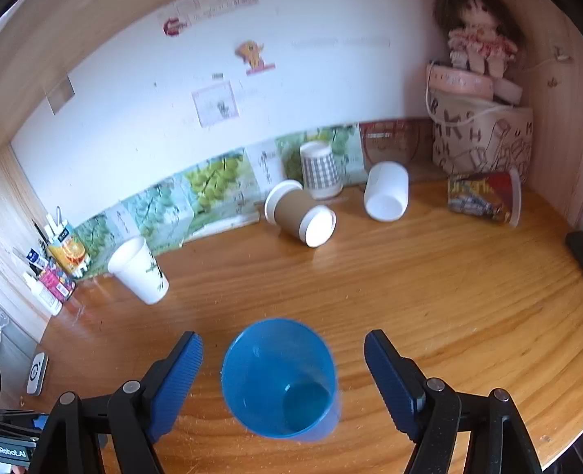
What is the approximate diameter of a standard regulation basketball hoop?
A standard regulation basketball hoop is approximately 46 centimetres, or 18 inches, in diameter.
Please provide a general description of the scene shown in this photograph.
The photograph shows a wooden tabletop against a pale wall, with several cups of different colours and patterns standing or lying on it. A doll sits on top of a container in the far right corner, and pens and other small items are gathered on the left. Decorative panels line the base of the wall.
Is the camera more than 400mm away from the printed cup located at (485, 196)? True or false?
False
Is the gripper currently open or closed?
The gripper is open.
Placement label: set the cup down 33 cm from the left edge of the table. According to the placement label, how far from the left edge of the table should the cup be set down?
The cup should be set down 33 cm from the left edge of the table.
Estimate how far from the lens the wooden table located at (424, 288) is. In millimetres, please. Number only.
246
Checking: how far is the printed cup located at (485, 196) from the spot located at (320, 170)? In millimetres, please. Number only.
261
